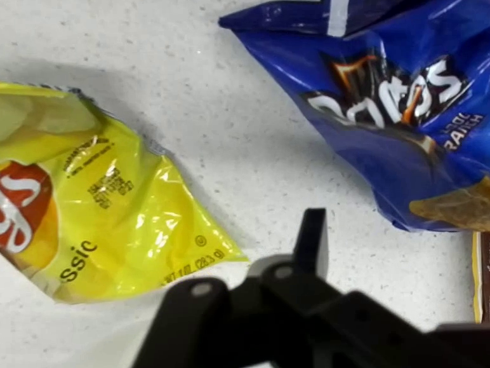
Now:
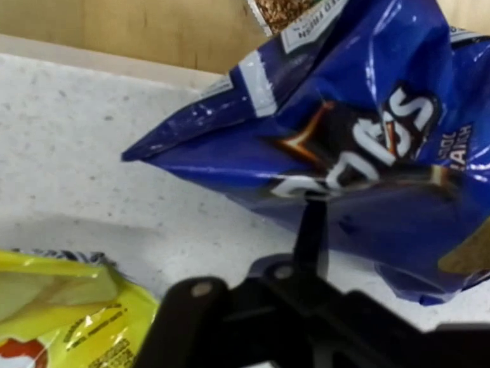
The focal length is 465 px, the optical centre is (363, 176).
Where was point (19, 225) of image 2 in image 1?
[11, 71]
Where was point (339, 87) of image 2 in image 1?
moved
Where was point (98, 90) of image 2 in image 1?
out of view
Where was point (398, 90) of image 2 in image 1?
moved
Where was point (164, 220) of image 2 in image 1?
[137, 62]
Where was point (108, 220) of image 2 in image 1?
[88, 64]
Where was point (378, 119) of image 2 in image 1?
moved
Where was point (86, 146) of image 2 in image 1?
out of view
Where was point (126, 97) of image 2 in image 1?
out of view
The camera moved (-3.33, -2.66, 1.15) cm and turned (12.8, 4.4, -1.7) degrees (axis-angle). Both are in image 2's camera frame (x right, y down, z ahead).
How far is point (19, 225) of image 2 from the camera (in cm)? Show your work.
In image 1: (11, 71)
Lens distortion: small
Without the rotation = (11, 71) rotated by (-12.8, -4.4, 1.7) degrees = (-36, 162)
Shift in y = 162 - 225 = -63 px
Pixels from centre = 162 - 176 = -14 px
Depth = (focal length * move down - pixels from centre * move ahead) / shift = (465 * (-2.66) - (-14) * 1.15) / (-63) = (-1236.9 - (-16.1)) / (-63) = -1220.8 / (-63) = 19.4 cm
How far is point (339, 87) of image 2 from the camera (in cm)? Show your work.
In image 1: it moved, so can't triangulate
Depth ≈ 12.1 cm
